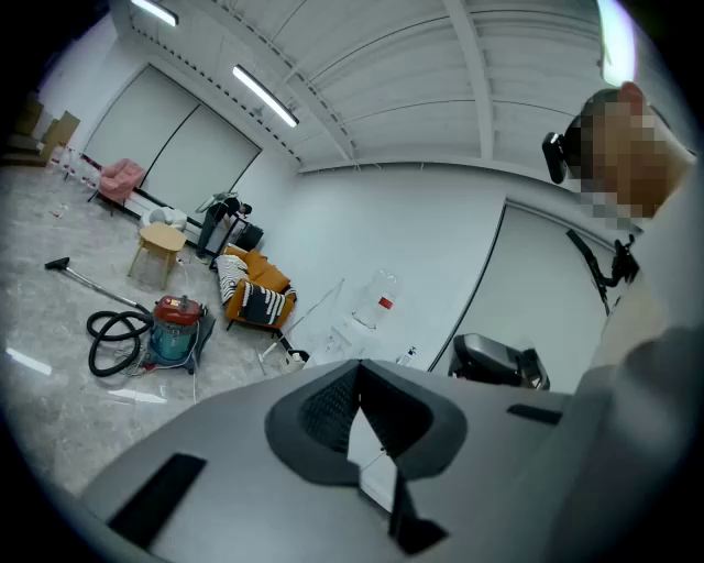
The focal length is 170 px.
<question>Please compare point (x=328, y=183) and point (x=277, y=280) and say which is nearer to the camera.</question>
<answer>Point (x=277, y=280).</answer>
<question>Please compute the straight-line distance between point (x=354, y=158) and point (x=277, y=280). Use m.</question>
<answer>Roughly 2.1 metres.</answer>
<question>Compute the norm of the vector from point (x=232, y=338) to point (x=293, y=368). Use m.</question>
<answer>Roughly 0.7 metres.</answer>
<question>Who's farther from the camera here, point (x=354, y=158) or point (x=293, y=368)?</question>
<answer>Point (x=354, y=158).</answer>
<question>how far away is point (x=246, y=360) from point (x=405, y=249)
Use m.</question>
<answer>Roughly 1.8 metres.</answer>
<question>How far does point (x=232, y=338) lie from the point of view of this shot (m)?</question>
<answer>Roughly 1.4 metres.</answer>
